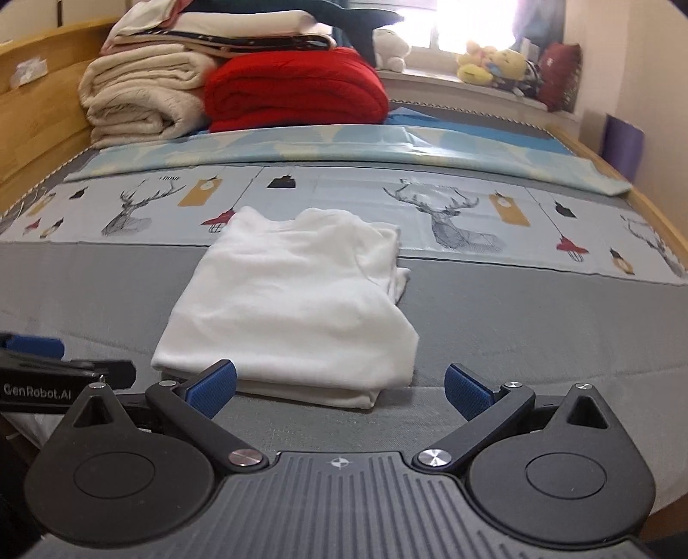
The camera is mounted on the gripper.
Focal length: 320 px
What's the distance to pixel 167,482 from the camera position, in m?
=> It's roughly 0.045 m from the lens.
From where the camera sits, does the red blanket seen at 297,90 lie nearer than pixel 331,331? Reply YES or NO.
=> NO
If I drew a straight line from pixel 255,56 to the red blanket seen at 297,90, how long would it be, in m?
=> ~0.197 m
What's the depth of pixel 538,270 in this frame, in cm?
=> I'd say 42.3 cm.
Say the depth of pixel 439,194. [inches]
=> I'd say 22.9 in.
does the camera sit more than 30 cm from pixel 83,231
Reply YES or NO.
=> YES
